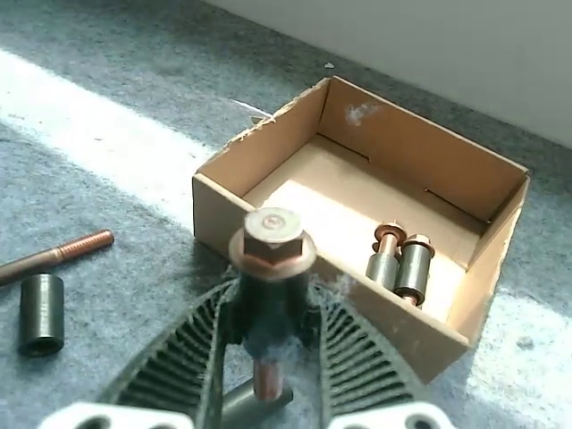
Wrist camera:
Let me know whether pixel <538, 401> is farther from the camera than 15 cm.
yes
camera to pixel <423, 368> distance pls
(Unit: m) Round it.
0.20 m
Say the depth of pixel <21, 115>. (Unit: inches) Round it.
12 in
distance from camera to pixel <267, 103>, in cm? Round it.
36 cm
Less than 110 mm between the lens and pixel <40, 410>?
no
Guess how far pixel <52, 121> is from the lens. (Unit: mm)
293 mm
